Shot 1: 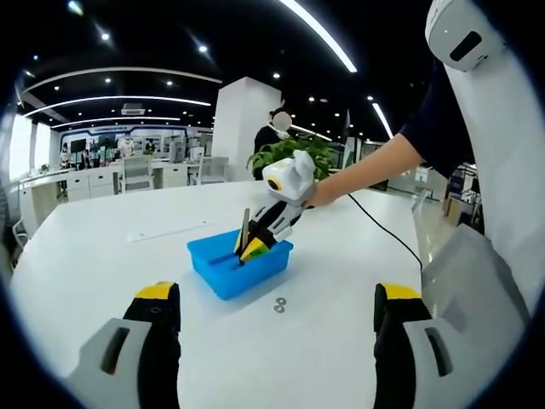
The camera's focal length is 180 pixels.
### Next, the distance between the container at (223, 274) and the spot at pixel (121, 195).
866mm

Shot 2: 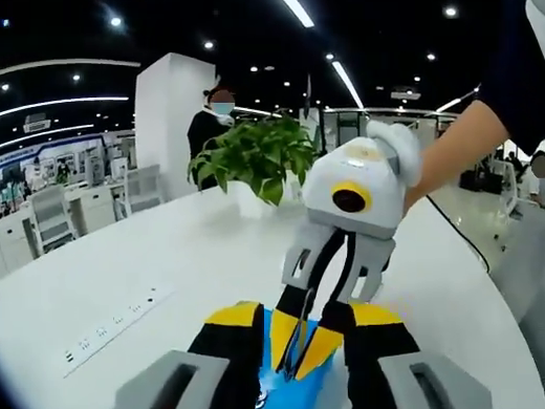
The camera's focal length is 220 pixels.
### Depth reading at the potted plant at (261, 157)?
603mm

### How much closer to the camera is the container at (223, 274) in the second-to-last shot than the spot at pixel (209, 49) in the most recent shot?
2695mm

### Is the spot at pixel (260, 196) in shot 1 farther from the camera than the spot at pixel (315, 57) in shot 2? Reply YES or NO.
NO

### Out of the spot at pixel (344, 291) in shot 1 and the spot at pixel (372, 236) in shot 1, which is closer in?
The spot at pixel (344, 291) in shot 1

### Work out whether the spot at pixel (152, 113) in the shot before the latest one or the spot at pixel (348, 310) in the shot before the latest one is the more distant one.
The spot at pixel (152, 113) in the shot before the latest one

